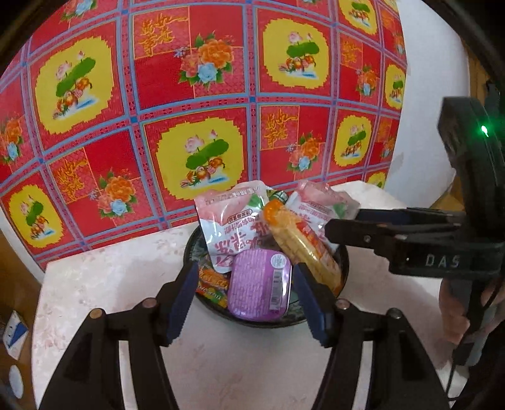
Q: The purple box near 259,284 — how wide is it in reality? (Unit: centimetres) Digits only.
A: 4.8
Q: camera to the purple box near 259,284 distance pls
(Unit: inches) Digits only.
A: 5.6
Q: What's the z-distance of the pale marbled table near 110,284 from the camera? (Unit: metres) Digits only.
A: 0.179
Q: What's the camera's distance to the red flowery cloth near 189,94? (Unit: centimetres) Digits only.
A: 18.4
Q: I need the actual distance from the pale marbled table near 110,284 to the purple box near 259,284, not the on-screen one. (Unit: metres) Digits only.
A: 0.177
